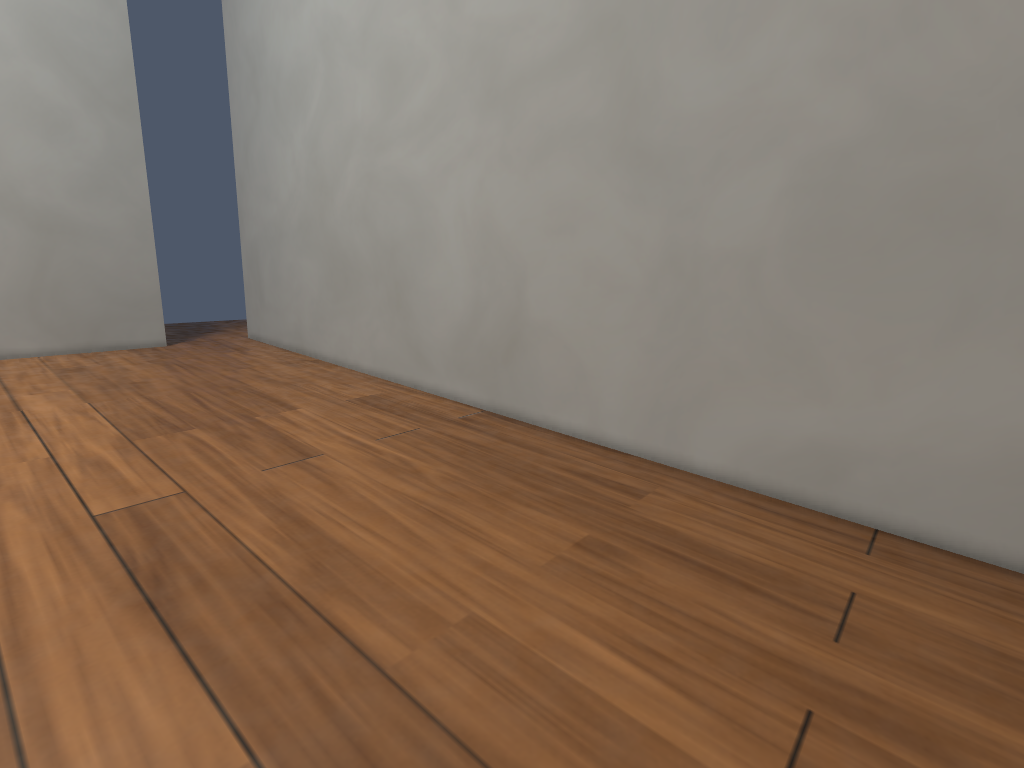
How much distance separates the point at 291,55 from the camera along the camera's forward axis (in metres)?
2.00

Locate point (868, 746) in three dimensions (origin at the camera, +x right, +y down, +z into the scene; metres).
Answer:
(0.354, 0.360, 0.508)

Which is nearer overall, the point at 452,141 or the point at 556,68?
the point at 556,68

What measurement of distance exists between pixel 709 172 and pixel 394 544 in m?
0.94

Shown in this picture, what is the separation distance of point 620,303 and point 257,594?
933 mm

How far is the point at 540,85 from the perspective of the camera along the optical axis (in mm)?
1276

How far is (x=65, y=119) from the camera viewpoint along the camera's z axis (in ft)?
6.43

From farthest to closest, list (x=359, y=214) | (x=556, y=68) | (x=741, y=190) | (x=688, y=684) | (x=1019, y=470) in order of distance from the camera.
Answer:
(x=359, y=214) → (x=556, y=68) → (x=741, y=190) → (x=1019, y=470) → (x=688, y=684)

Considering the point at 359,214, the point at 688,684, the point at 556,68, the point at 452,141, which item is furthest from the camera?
the point at 359,214

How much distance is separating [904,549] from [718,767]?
629 millimetres

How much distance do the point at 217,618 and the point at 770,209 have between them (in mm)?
1122

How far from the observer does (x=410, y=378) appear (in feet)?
5.92

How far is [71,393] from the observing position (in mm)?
1562

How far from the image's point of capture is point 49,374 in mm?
1770

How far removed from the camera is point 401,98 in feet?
5.31

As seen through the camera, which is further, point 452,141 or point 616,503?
point 452,141

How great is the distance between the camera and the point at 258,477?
1045 mm

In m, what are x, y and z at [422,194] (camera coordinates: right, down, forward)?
(-0.283, -0.600, 1.621)

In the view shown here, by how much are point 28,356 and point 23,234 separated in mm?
465

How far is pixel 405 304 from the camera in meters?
1.76

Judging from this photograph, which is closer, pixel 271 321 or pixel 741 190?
pixel 741 190

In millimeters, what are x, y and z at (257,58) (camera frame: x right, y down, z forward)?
(-1079, -1380, 2172)

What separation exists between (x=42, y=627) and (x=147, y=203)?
84.86 inches
